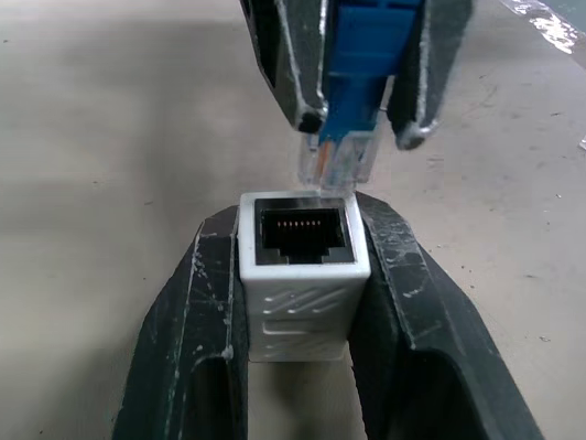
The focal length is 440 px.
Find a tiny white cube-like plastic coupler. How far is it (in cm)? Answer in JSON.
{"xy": [302, 277], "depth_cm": 6.9}
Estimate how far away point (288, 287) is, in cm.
7.0
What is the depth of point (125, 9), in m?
0.176
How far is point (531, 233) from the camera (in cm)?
10.7
